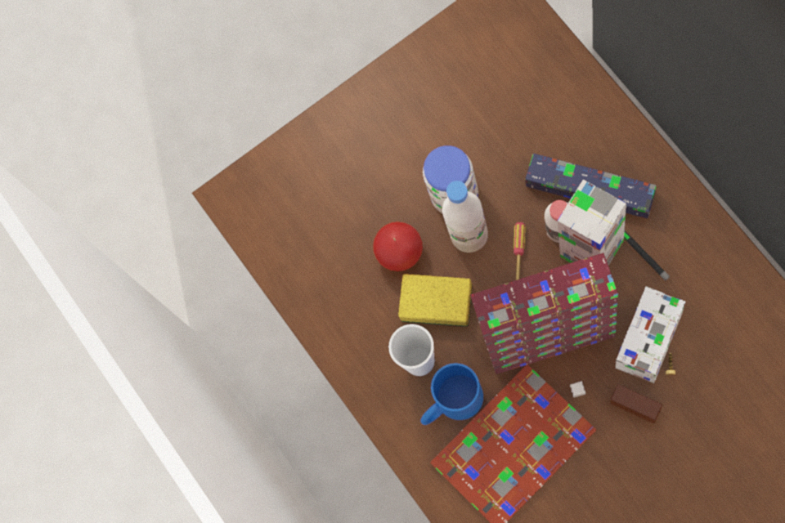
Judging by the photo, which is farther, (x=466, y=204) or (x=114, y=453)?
(x=114, y=453)

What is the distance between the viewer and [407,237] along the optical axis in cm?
236.6

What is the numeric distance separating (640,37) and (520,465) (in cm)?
94.2

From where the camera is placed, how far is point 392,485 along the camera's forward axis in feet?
9.824

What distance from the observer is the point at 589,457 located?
2308 millimetres

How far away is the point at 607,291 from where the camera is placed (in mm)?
2080

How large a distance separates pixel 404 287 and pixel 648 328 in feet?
1.266

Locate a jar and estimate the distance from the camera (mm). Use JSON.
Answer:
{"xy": [447, 172], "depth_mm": 2312}

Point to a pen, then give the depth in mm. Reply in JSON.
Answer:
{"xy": [646, 256], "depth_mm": 2368}

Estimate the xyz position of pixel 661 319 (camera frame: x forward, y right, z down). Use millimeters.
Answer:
(2277, 406, 87)

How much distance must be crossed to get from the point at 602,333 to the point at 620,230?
0.159 metres

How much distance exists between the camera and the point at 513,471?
2308 mm

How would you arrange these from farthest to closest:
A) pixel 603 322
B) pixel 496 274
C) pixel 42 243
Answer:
pixel 496 274, pixel 603 322, pixel 42 243

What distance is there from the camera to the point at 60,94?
10.870 ft

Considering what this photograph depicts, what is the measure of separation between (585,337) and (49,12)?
5.419ft

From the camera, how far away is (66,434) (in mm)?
3108

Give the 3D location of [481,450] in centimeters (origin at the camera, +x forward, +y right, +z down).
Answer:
(232.2, 13.6, 29.1)

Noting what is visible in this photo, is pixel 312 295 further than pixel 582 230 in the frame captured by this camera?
Yes

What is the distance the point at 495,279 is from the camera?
2.401m
